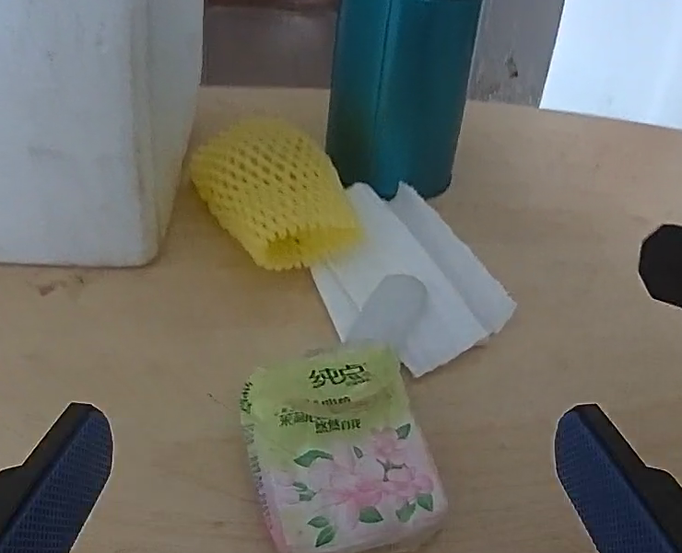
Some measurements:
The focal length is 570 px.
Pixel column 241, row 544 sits 16 cm from the camera.
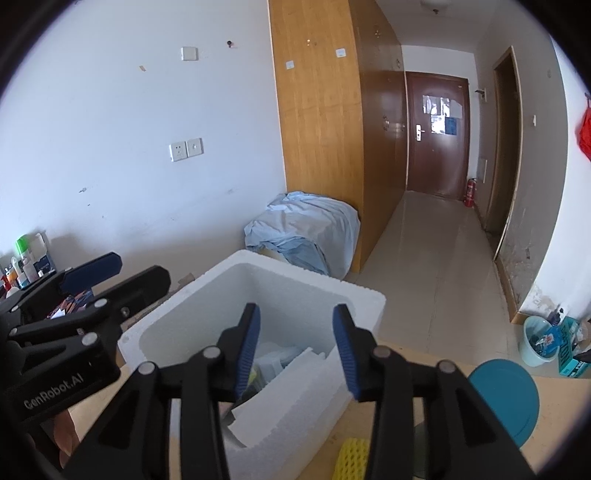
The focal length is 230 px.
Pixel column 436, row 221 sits 225 cm from the camera.
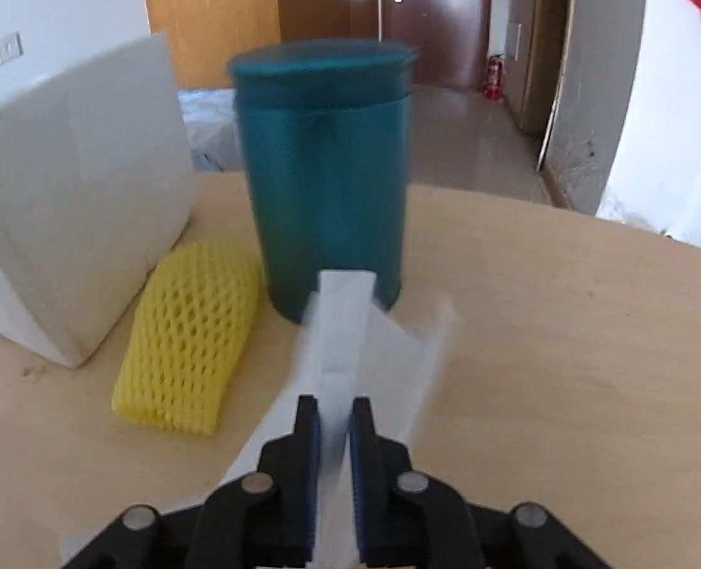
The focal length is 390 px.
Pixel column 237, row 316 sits 20 cm from the camera.
